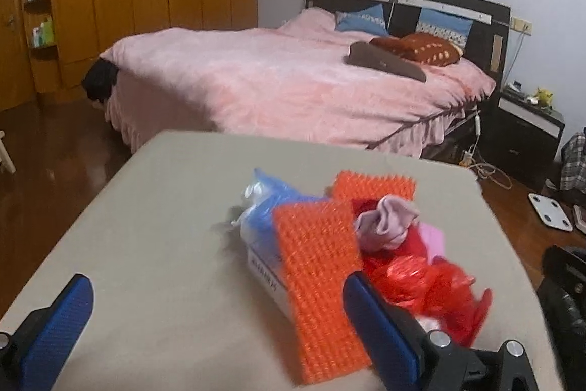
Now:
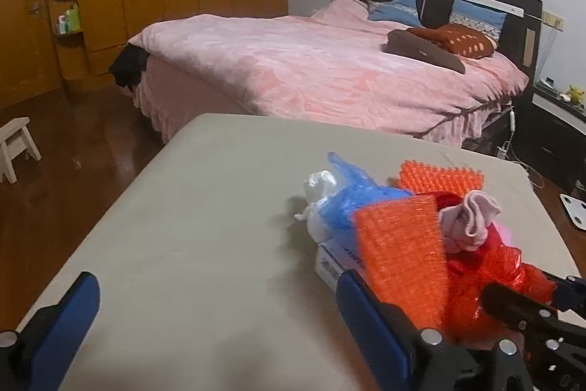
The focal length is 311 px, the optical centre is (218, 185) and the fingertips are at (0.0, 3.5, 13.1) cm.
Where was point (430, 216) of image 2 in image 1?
[345, 219]
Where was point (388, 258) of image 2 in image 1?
[303, 257]
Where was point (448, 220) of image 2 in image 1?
[365, 223]
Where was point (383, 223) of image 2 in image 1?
[299, 227]
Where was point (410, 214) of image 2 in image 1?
[326, 218]
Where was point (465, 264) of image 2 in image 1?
[384, 262]
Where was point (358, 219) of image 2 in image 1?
[276, 224]
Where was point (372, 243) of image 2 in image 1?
[288, 244]
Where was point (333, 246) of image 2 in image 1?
[259, 247]
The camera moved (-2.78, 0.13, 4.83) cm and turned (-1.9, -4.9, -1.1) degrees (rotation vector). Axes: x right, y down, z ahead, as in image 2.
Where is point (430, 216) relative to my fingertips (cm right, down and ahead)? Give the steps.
Same point in image 1: (345, 219)
Lens distortion: too large to triangulate
Estimated depth ~ 16.3 cm
Right of the camera ~ 13.5 cm
Down from the camera ~ 1.9 cm
Offset = (right, down, depth) - fingertips = (13.5, 1.9, 16.3) - (0.0, 3.5, 13.1) = (13.5, -1.6, 3.2) cm
Between the fingers? no
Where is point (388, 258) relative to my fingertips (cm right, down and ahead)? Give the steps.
Same point in image 1: (303, 257)
Lens distortion: too large to triangulate
Estimated depth ~ 15.3 cm
Right of the camera ~ 9.6 cm
Down from the camera ~ 4.1 cm
Offset = (right, down, depth) - fingertips = (9.6, 4.1, 15.3) - (0.0, 3.5, 13.1) = (9.6, 0.6, 2.2) cm
Between the fingers? no
